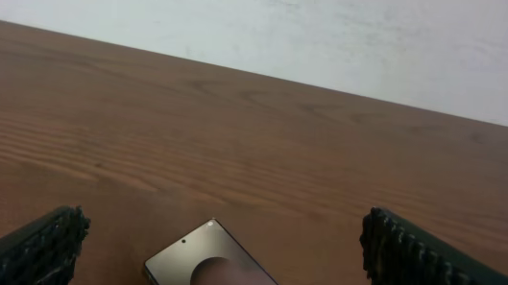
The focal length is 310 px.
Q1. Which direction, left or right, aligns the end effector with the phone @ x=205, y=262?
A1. left

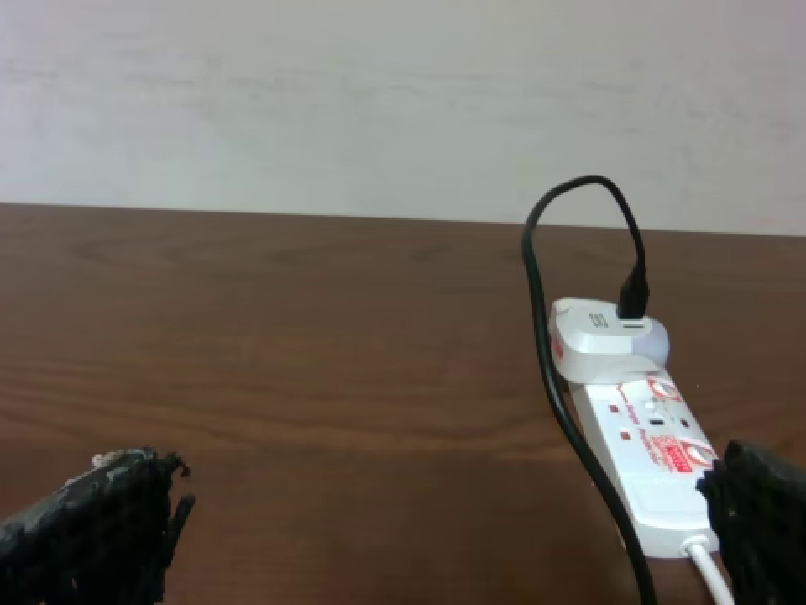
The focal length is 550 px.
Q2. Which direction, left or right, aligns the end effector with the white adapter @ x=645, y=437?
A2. right

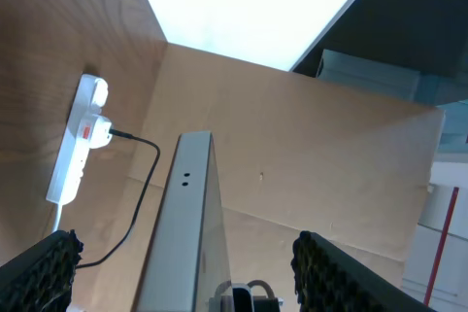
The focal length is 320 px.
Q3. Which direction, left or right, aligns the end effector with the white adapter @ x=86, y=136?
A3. left

